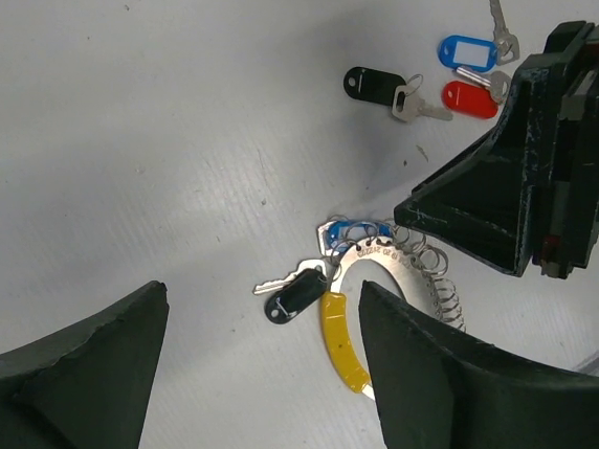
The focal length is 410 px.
If one person said the red tag at (467,98) is left of the black tag at (367,85) and another said the black tag at (367,85) is left of the red tag at (467,98), which claim would be right, the second claim or the first claim?
a. the second claim
b. the first claim
a
Which would a vertical shutter slit moving right-to-left across the frame expose last, the black tag at (367,85) or the blue tag at (458,50)?
a. the black tag
b. the blue tag
a
The red tag at (467,98) would fall on which page of a book spread, right or left, if the image is printed mirrored?
a. right
b. left
b
